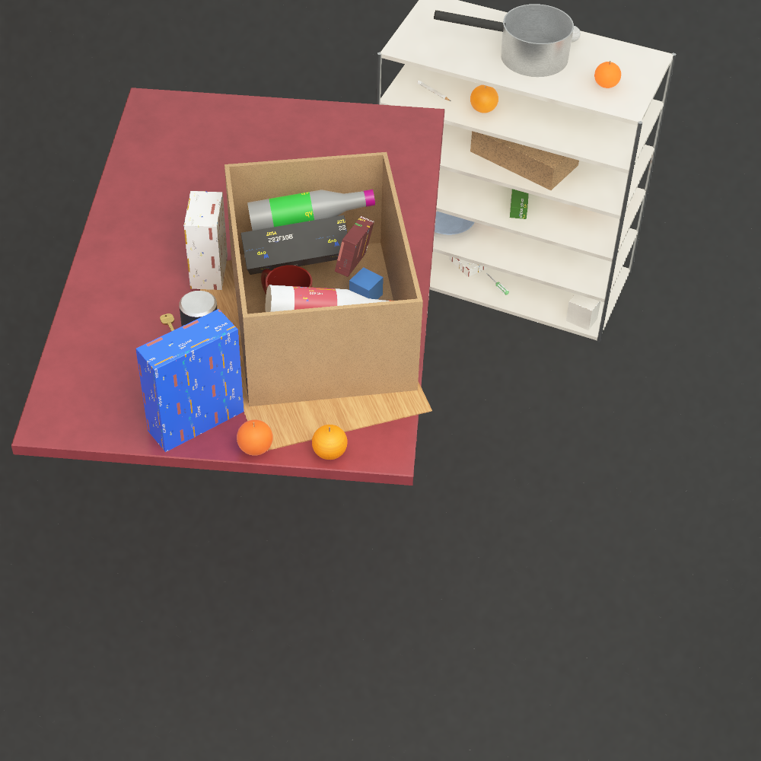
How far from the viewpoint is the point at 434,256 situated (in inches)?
162.06

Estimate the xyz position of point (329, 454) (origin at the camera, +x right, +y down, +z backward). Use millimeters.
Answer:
(-86, 125, -2435)

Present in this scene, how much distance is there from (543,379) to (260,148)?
1.14m

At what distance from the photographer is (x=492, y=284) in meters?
4.04

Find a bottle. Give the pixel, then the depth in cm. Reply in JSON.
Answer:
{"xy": [305, 207], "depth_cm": 264.0}

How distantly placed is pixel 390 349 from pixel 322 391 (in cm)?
14.8

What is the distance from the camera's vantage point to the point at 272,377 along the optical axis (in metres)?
2.50

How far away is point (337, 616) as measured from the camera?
10.833ft

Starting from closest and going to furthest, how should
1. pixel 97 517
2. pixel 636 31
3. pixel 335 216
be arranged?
pixel 335 216 → pixel 97 517 → pixel 636 31

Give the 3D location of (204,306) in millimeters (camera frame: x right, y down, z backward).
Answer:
(-309, -130, -2539)

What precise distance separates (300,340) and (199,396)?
0.638 ft

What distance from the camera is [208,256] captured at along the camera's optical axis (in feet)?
8.78

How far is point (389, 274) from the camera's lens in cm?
275.0

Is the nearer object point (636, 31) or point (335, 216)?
point (335, 216)

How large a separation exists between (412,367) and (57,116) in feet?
7.91

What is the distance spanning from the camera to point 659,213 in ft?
14.04

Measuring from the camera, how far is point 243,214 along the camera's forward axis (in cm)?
273.0

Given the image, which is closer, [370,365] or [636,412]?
[370,365]
